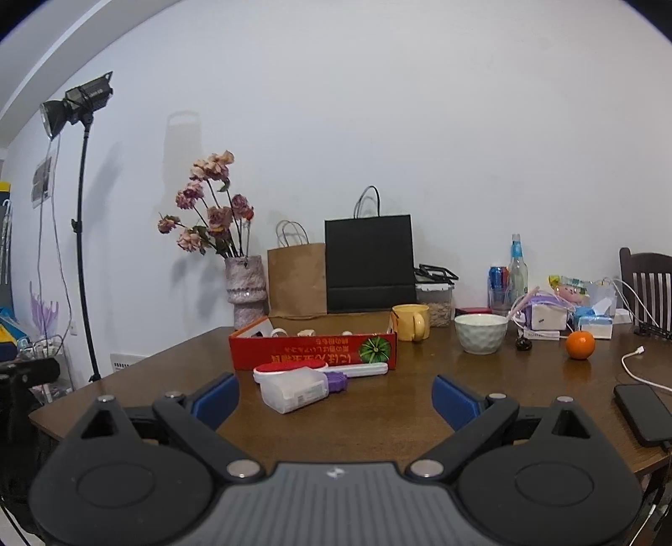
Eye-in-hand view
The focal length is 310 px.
1. Not the pixel distance, the real one: how far is the surface at (542, 378) from the translucent plastic case at (294, 389)?
412 millimetres
2. Depth to the surface at (266, 243), please.
1062 millimetres
3. Distance of the translucent plastic case at (294, 389) from camera < 1000 millimetres?
yep
4. depth from camera for the surface at (290, 86)
956 millimetres
5. the depth at the surface at (389, 132)?
920 millimetres
6. Check whether the distance from the camera to the surface at (272, 308) is below 530 millimetres.
nope
7. How far away does the surface at (542, 378) sit from the point where this was shot?
441 millimetres
8. Compare the depth of the surface at (386, 248) and the surface at (106, 287). Which is farther?
the surface at (106, 287)
